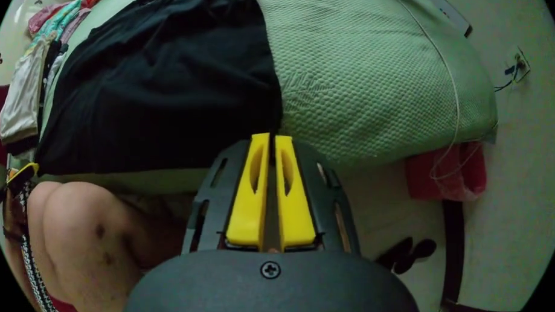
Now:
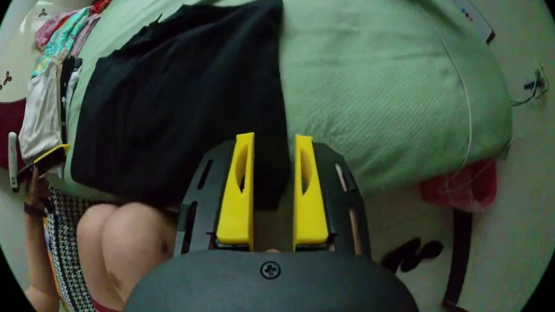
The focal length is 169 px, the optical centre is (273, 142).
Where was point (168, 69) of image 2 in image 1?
[147, 38]
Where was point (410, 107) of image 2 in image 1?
[393, 70]
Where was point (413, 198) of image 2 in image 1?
[401, 195]
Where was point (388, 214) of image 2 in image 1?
[376, 213]
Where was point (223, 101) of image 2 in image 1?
[198, 57]
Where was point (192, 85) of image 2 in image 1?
[168, 48]
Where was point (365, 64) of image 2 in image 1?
[344, 33]
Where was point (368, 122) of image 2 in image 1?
[352, 78]
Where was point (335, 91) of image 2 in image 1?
[315, 50]
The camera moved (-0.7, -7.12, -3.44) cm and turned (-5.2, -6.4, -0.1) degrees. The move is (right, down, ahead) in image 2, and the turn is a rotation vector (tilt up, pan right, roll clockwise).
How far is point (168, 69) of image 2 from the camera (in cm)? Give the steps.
In image 1: (147, 38)
Lens distortion: too large to triangulate
Depth ~ 25.6 cm
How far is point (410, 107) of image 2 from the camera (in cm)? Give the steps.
In image 1: (393, 70)
Lens distortion: too large to triangulate
Depth ~ 20.5 cm
